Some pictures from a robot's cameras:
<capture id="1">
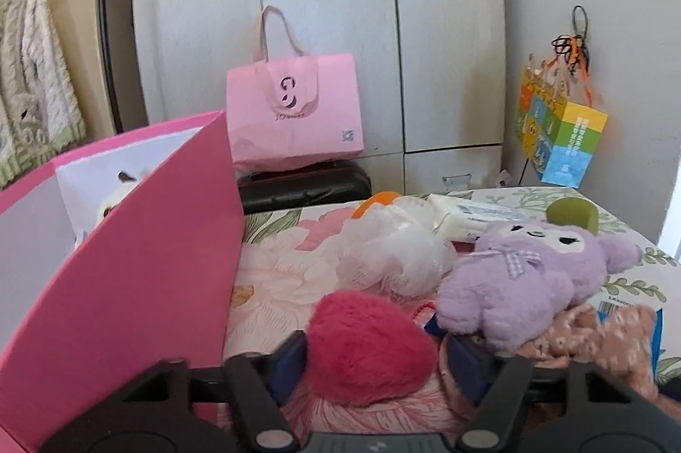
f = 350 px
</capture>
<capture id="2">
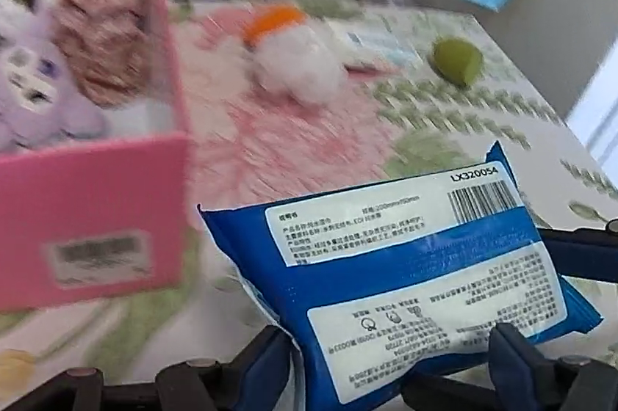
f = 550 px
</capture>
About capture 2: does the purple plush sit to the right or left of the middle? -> Left.
